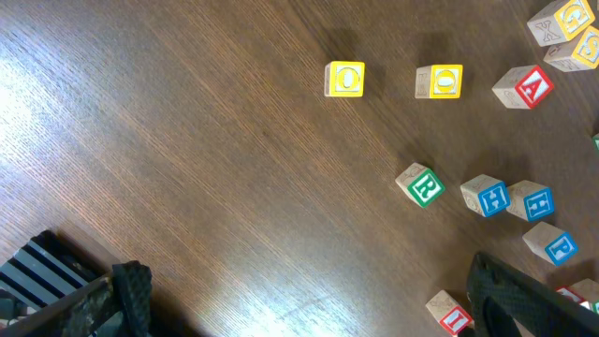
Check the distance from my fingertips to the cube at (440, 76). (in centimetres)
25.4 centimeters
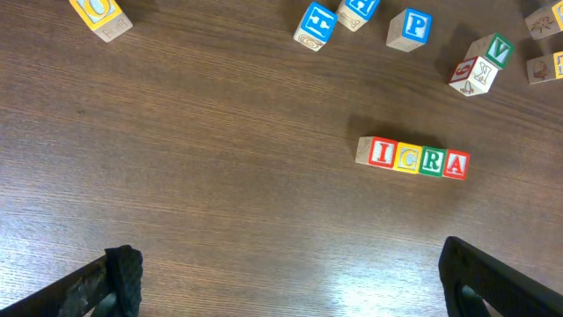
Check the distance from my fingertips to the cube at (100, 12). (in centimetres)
26.4 centimeters
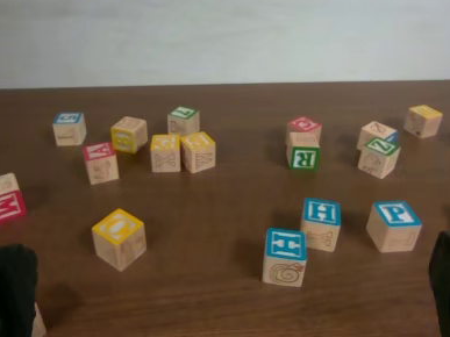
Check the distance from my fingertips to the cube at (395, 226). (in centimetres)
26.2 centimeters
